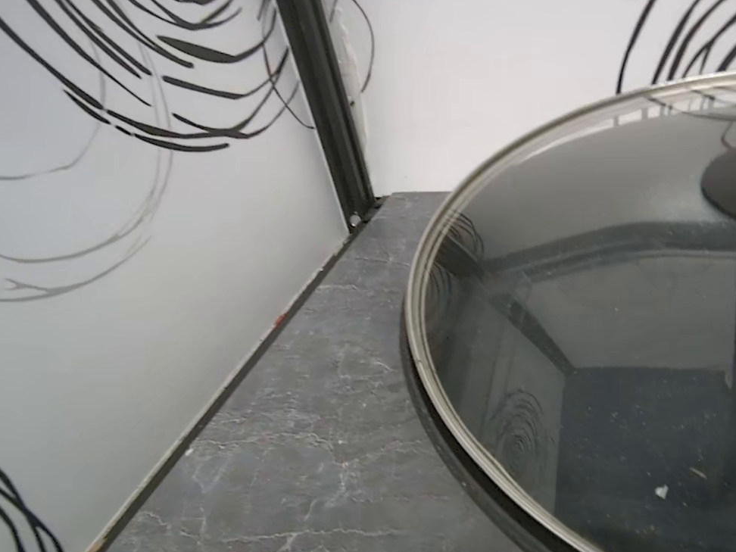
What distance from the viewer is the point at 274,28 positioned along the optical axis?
0.502m

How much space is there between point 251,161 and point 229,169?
0.088ft

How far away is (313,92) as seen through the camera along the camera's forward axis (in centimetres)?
53.3

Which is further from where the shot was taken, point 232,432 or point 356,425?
point 232,432

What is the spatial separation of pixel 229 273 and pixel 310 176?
14.4 centimetres

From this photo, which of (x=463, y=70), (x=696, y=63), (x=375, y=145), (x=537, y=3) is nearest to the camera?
(x=696, y=63)

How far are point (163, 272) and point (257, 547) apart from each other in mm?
214

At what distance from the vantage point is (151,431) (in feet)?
1.251

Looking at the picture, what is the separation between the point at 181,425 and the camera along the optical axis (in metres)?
0.403

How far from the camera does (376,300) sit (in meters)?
0.393

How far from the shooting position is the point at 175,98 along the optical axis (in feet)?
1.347

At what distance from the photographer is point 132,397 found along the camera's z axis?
370mm

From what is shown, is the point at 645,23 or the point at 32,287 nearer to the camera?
the point at 32,287

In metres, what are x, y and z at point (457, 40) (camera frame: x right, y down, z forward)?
(0.087, -0.200, 0.491)

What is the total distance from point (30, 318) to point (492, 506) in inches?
11.67

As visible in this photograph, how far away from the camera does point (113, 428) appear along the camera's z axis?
0.357m

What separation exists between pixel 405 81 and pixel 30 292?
36.8cm

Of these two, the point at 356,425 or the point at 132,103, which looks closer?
the point at 356,425

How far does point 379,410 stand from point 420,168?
325mm

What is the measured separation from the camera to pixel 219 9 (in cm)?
44.8

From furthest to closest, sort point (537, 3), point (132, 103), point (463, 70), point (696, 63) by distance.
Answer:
1. point (463, 70)
2. point (537, 3)
3. point (696, 63)
4. point (132, 103)

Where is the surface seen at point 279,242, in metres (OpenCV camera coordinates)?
(-0.080, -0.026, 0.502)

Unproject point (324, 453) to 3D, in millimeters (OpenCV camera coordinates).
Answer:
(-24, 96, 285)
